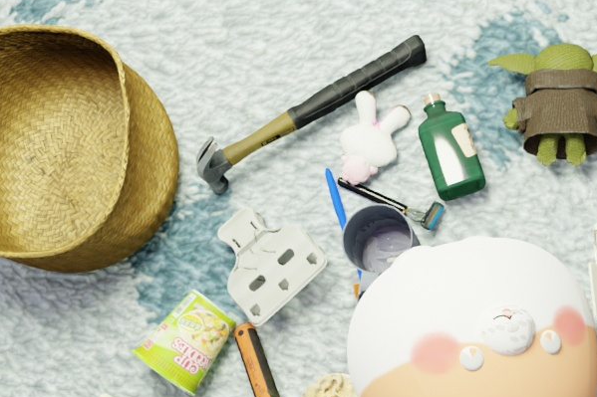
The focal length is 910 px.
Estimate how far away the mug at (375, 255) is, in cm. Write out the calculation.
Opposite edges: (355, 295), (418, 239)
Physical span ≈ 10.1 cm
Apparent span = √((418 - 355)² + (295 - 239)²) = 84 px
Depth = focal length × physical span / apparent span = 910 × 10.1 / 84 = 109.4 cm
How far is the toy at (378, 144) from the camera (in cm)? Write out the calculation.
Opposite edges: (374, 96), (342, 178)
Physical span ≈ 11.3 cm
Apparent span = √((374 - 342)² + (178 - 96)²) = 88 px
Depth = focal length × physical span / apparent span = 910 × 11.3 / 88 = 116.9 cm
